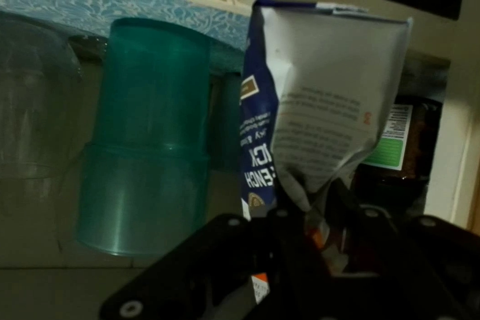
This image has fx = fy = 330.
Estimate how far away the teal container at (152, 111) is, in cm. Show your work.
Real size ≈ 7.1 cm
Edge pixels: (103, 79), (208, 92)
Size in pixels = √((208 - 103)² + (92 - 79)²) = 106 px
Distance = focal length × real size / size in pixels = 330 × 7.1 / 106 = 22.1 cm
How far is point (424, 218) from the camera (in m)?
0.122
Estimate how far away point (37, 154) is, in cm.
24.8
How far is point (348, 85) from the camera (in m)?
0.134
